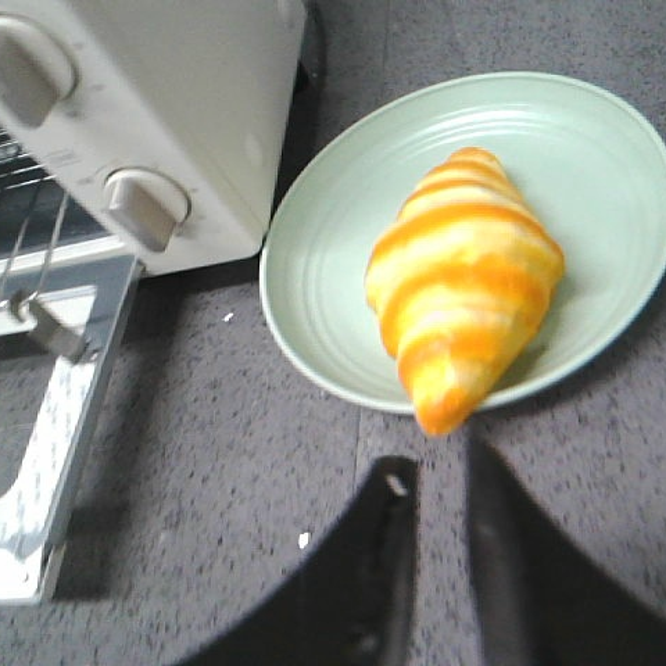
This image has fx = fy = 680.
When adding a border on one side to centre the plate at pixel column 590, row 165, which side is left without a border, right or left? left
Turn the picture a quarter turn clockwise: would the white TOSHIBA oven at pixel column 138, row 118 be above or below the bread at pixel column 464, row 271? above
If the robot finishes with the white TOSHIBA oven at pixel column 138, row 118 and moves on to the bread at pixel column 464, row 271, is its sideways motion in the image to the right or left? right
